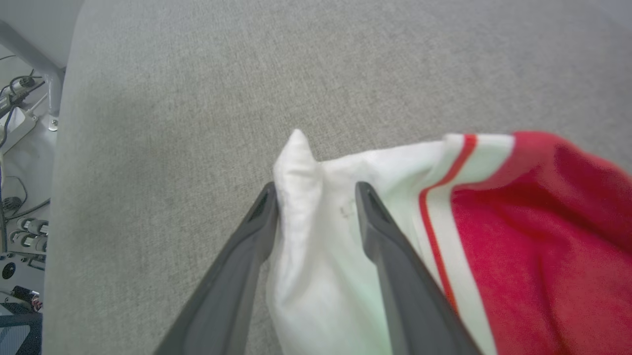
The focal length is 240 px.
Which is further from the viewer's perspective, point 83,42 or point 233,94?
point 83,42

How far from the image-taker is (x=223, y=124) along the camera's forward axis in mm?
151

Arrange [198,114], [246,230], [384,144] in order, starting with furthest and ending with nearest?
[198,114] > [384,144] > [246,230]

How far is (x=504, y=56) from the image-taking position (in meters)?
0.16

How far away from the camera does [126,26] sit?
22.0 centimetres

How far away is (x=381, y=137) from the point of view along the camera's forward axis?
0.14 m

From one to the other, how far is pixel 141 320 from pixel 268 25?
0.21 metres

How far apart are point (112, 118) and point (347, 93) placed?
6.80 inches

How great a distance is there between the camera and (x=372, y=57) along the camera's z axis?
0.530ft

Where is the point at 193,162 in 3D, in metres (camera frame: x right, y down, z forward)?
(-0.073, -0.007, 0.144)

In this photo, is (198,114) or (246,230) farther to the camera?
(198,114)

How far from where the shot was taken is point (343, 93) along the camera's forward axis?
0.492 feet

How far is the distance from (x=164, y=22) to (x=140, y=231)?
187 millimetres

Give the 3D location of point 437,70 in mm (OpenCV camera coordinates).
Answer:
(80, -67, 154)

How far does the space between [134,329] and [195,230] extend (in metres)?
0.06

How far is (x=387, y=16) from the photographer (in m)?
0.18

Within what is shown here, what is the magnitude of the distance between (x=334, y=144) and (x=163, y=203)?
104 mm

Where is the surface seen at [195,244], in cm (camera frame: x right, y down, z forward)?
(-6.2, 3.7, 12.5)

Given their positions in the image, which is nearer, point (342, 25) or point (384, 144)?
point (384, 144)

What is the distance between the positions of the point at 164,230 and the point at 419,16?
0.23 m

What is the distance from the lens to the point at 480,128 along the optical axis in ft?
0.44

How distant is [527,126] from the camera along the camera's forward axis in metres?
0.13

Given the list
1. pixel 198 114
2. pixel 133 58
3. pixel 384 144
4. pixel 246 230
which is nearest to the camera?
pixel 246 230
